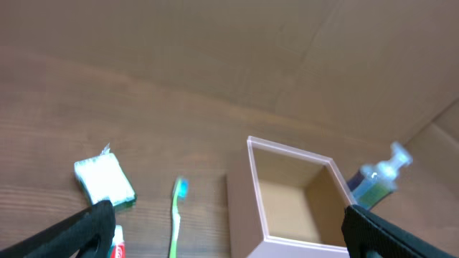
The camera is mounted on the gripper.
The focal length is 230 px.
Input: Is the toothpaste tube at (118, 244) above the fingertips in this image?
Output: No.
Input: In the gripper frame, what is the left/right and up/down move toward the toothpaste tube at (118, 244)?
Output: You'd move 13.8 centimeters left and 18.2 centimeters down.
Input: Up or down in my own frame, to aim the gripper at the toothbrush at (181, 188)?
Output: It's down.
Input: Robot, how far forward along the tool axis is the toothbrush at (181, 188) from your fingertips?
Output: 24.2 centimeters from the fingertips.
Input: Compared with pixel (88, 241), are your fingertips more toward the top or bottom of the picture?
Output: The fingertips are nearer the top of the picture than pixel (88, 241).
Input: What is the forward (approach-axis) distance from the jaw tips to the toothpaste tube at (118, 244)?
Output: It's 12.4 centimeters.
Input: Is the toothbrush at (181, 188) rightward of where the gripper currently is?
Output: No
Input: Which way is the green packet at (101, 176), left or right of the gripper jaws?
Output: Pretty sure it's left.
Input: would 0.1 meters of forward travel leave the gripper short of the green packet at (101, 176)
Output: Yes
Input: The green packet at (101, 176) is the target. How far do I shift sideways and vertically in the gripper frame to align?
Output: You'd move 18.8 centimeters left and 13.9 centimeters down.
